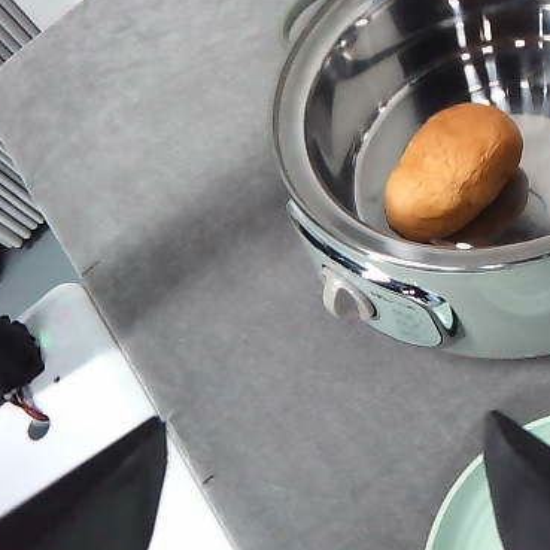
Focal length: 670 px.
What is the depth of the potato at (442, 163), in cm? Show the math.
Physical size ≈ 5.7 cm
Edge pixels: (414, 135), (485, 206)
Apparent size = sqrt((485 - 414)^2 + (206 - 135)^2) = 100 px
Depth = focal length * physical size / apparent size = 670 * 5.7 / 100 = 38.2 cm
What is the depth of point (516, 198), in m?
0.426
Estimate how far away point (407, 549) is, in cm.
38.9
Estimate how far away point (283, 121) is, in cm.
39.7
